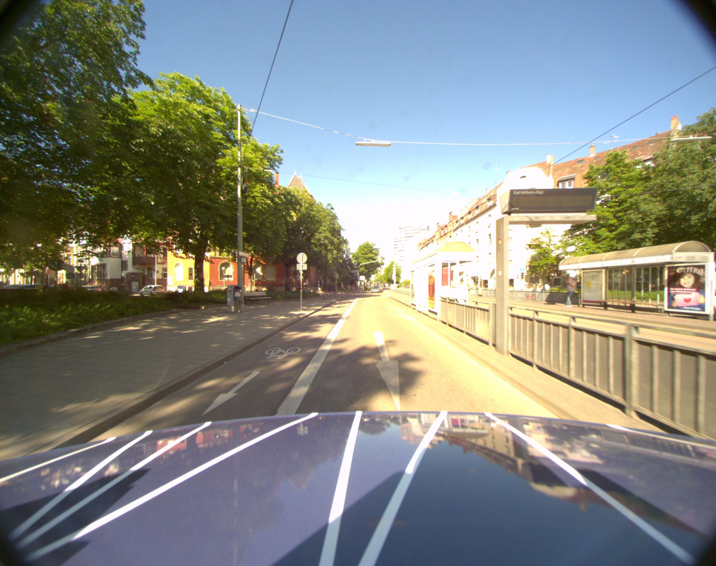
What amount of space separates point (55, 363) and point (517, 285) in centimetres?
4816

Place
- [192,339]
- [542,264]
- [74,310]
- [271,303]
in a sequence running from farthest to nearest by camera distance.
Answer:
[542,264] > [271,303] > [74,310] > [192,339]

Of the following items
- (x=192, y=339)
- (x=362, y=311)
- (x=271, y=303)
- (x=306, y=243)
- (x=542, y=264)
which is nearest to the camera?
(x=192, y=339)

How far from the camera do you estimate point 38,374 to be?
4239 mm

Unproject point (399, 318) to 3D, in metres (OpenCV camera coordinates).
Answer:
(1.90, 1.55, 11.86)

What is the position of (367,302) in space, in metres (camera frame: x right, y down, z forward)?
(0.74, 1.49, 22.50)

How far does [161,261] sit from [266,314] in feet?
149

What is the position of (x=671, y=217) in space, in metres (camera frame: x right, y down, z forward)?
(21.67, -4.76, 17.47)

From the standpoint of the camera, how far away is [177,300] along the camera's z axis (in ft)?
48.3

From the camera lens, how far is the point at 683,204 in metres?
16.3

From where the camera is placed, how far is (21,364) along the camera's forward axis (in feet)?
15.1

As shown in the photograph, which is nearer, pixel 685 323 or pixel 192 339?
pixel 192 339

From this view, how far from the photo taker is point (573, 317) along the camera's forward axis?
40.1 ft

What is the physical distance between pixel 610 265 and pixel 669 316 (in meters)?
2.76

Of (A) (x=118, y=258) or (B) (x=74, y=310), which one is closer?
(B) (x=74, y=310)

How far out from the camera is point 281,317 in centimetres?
1203

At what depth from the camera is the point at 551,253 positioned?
3541 cm

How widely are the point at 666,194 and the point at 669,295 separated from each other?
14.9 meters

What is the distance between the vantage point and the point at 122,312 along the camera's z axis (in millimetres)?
8831

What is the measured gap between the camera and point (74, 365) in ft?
15.4

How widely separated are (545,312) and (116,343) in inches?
715

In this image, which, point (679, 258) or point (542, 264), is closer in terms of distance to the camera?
point (679, 258)

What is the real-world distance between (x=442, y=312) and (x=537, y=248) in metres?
40.5
